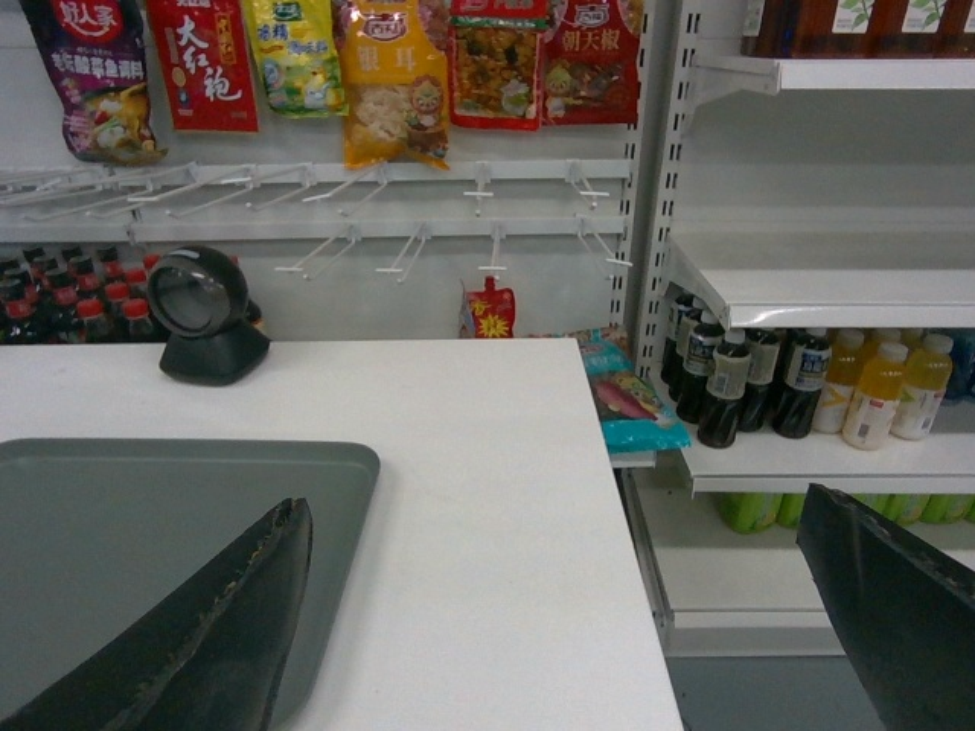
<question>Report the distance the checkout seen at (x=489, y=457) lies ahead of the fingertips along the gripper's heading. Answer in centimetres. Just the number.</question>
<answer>33.5</answer>
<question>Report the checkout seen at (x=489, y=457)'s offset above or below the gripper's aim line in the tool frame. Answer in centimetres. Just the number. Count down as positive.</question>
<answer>24.7</answer>
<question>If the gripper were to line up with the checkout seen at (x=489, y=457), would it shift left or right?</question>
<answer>left</answer>
